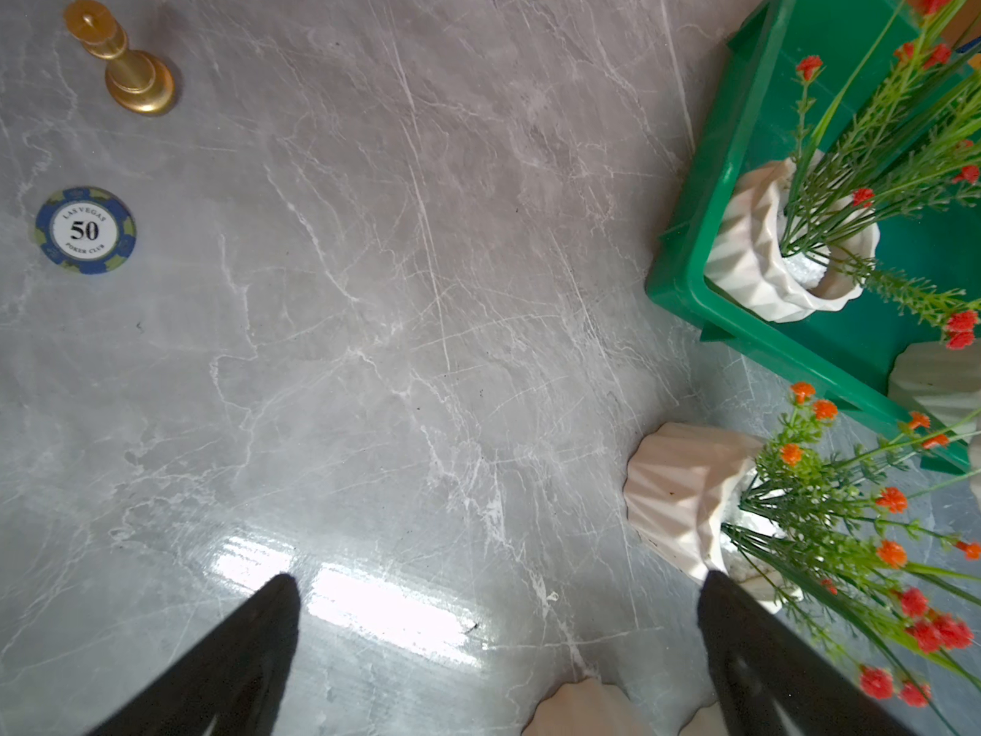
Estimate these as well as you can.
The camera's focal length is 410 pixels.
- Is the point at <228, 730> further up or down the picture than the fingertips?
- Down.
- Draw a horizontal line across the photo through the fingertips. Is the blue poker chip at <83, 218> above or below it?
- Above.
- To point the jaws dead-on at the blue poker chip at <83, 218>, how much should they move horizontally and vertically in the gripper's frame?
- 0.209 metres left, 0.055 metres up.
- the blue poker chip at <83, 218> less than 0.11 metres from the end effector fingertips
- Nope.
